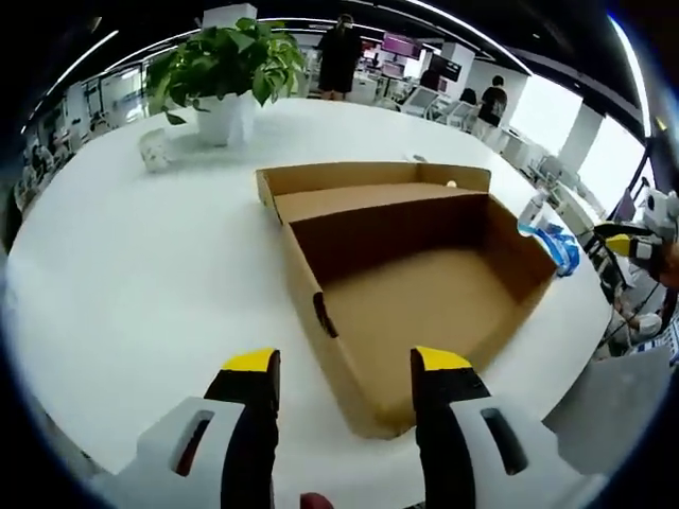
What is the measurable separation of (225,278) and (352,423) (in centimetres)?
19.1

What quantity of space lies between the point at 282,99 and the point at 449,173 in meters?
0.825

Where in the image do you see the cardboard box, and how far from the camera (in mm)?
[424,297], 245 mm

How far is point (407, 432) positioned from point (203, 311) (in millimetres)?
226

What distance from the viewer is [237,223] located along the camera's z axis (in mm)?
270

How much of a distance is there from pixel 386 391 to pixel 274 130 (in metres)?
0.597

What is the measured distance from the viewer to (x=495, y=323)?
0.234 meters

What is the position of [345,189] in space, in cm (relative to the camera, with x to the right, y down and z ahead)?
(-0.4, -9.2, 31.4)

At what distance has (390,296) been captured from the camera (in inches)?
9.41

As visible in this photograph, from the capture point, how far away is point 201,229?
0.251m

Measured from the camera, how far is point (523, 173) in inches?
132.56

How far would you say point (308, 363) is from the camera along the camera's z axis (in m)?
0.179

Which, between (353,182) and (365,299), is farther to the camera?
(353,182)

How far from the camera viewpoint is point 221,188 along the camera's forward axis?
313 millimetres

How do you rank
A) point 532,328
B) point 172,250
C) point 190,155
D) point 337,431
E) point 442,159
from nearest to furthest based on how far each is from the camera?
point 337,431 < point 172,250 < point 532,328 < point 190,155 < point 442,159

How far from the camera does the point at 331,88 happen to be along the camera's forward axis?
7.040 feet

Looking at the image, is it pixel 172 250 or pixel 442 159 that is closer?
pixel 172 250

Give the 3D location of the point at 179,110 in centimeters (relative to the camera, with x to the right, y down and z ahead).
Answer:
(-73.7, -62.3, 62.1)
